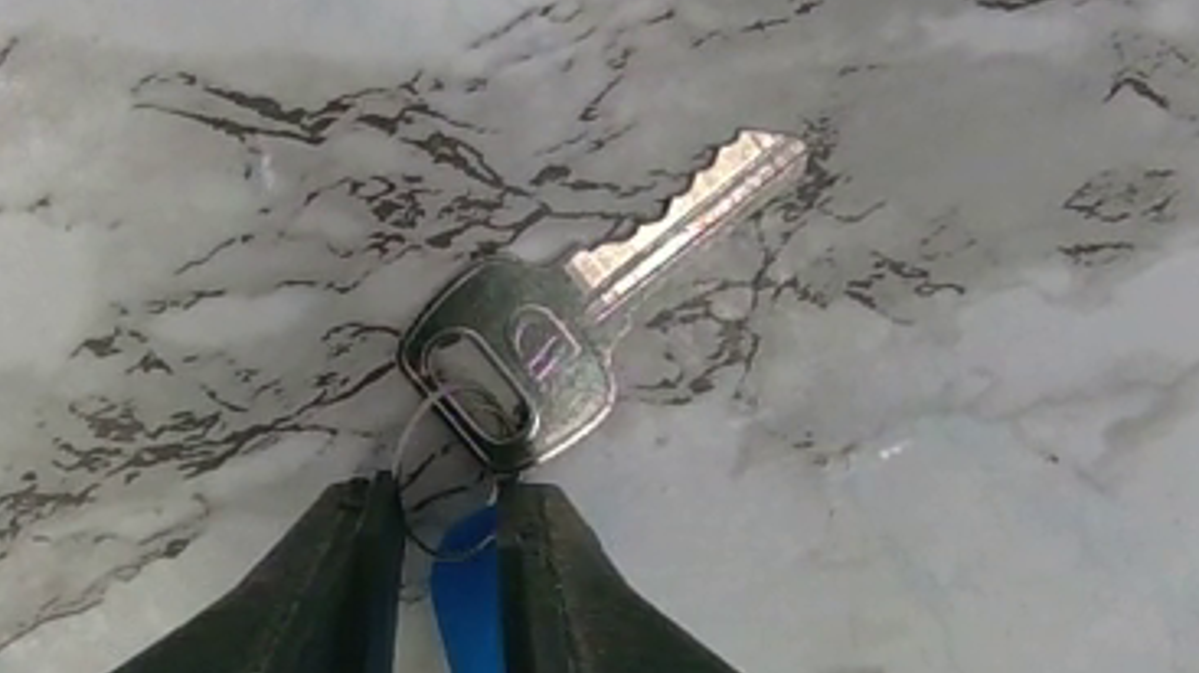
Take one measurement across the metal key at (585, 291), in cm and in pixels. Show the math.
Real span ≈ 4.9 cm
Opposite edges: (450, 427), (746, 132)
Span in the image = √((746 - 450)² + (427 - 132)²) = 418 px
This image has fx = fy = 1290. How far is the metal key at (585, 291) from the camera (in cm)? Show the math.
Distance = focal length · real span / span in the image = 1290 · 4.9 / 418 = 15.1 cm
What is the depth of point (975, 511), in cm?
16.6
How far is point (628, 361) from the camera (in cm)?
15.4
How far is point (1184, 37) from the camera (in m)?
0.151
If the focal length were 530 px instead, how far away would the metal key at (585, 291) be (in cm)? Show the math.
Distance = focal length · real span / span in the image = 530 · 4.9 / 418 = 6.2 cm
